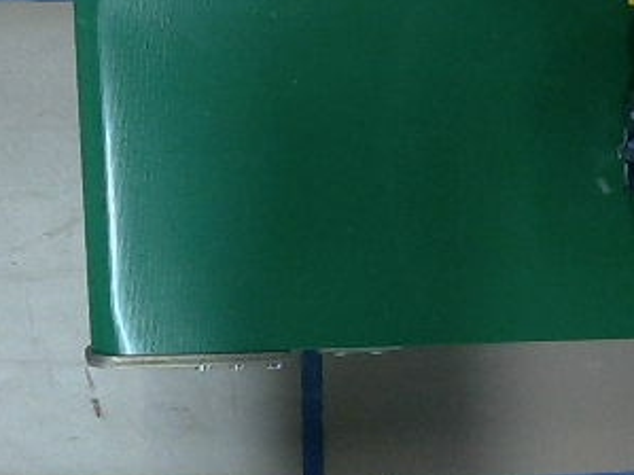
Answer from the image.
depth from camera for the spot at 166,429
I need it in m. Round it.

0.46

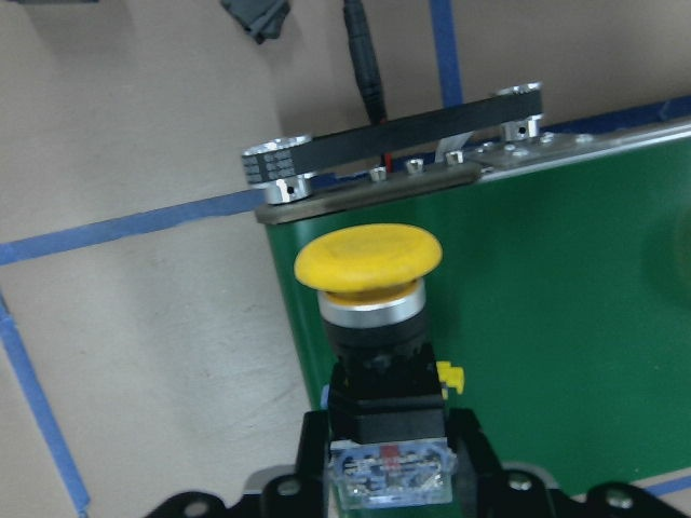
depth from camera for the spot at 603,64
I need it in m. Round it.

0.24

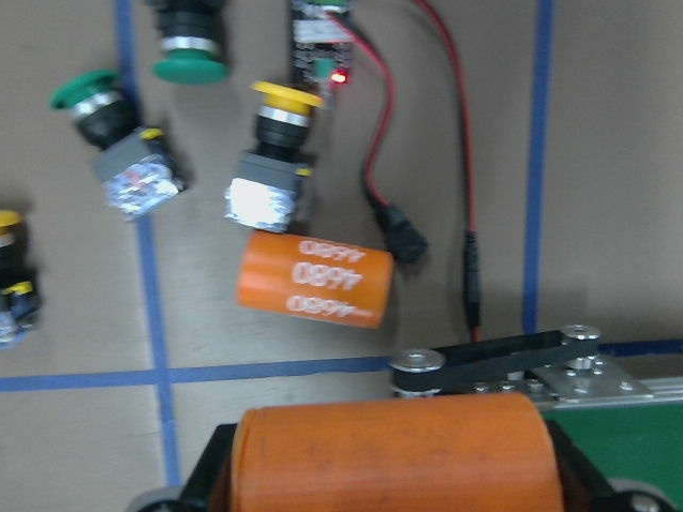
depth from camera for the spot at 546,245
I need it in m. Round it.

0.31

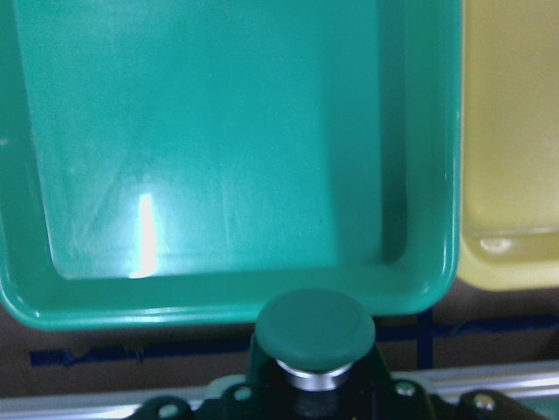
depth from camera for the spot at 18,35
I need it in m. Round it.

0.22

